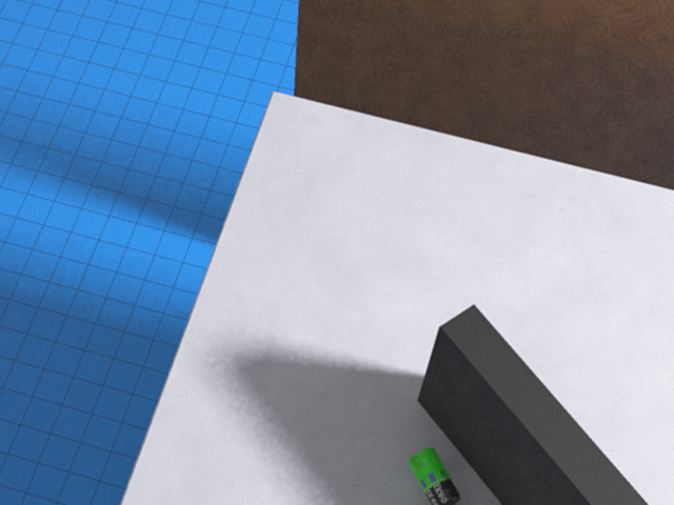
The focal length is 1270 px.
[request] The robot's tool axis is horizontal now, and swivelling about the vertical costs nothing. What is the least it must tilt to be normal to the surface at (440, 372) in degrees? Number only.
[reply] 0
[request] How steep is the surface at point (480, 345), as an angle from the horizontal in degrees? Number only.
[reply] 0
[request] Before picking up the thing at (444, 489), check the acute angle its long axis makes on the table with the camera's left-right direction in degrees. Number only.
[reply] 63
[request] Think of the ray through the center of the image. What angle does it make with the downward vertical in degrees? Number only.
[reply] 30
